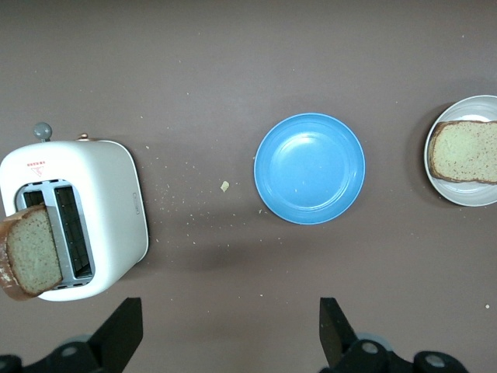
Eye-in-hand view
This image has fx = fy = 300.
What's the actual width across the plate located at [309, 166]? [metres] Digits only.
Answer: 0.197
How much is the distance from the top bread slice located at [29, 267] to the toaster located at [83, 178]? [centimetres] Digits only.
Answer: 12.4
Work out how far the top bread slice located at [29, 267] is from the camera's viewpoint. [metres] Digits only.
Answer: 0.360
